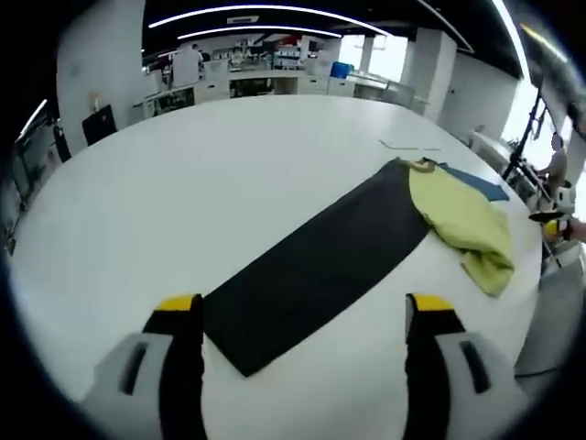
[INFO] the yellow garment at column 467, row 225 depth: 26 cm
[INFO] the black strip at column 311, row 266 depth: 20 cm
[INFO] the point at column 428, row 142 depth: 57 cm
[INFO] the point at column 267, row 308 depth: 17 cm
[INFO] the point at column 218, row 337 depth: 14 cm
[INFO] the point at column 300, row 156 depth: 38 cm
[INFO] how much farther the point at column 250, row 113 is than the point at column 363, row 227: 35 cm
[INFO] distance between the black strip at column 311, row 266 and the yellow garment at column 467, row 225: 31 cm
